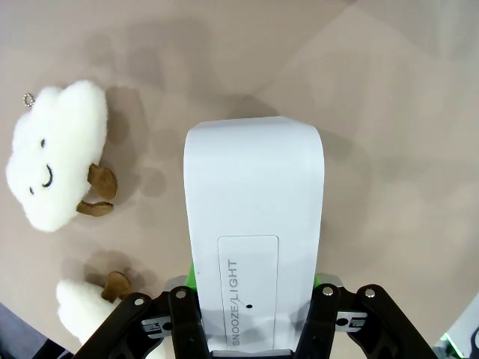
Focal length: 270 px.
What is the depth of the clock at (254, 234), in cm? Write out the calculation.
Actual size ≈ 4.4 cm
Edge pixels: (190, 238), (320, 231)
Apparent size = √((320 - 190)² + (238 - 231)²) = 130 px
Distance = focal length × actual size / apparent size = 270 × 4.4 / 130 = 9.1 cm
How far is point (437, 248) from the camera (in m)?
0.17
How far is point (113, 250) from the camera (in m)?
0.18
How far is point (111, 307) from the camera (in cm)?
17.3
